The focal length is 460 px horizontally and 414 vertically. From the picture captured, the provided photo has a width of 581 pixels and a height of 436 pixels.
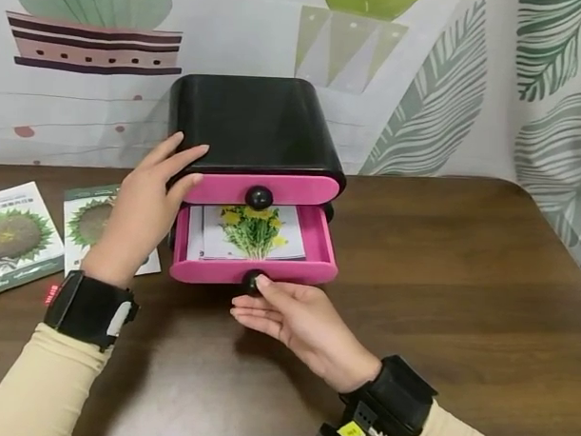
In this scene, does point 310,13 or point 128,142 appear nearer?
point 310,13

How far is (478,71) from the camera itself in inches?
24.55

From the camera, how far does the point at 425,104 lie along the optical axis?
2.093 feet

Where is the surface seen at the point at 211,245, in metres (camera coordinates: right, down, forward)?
(-0.091, 0.034, 0.520)

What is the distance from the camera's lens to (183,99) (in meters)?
0.545

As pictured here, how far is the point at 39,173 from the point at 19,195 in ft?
0.207

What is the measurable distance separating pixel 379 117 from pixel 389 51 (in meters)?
0.114

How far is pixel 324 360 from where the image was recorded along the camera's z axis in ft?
1.374

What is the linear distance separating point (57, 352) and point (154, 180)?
176mm

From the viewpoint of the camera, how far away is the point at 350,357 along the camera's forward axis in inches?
16.21

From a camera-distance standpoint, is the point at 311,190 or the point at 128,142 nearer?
the point at 311,190

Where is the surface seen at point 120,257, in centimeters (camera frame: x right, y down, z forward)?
(-14.3, 3.7, 37.7)

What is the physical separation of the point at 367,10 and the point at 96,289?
0.437m

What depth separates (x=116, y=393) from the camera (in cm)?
47.0

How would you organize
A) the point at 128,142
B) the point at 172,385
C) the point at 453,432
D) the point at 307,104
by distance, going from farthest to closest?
1. the point at 128,142
2. the point at 307,104
3. the point at 172,385
4. the point at 453,432

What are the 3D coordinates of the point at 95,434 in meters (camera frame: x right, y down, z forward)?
(-0.190, 0.232, 0.443)

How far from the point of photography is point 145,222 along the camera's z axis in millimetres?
395

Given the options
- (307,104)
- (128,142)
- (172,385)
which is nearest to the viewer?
(172,385)

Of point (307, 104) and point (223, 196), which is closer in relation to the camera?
point (223, 196)

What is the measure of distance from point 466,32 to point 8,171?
0.666 metres

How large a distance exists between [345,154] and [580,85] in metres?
0.317

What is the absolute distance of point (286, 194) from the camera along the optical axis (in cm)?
48.8

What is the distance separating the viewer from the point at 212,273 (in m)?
0.474
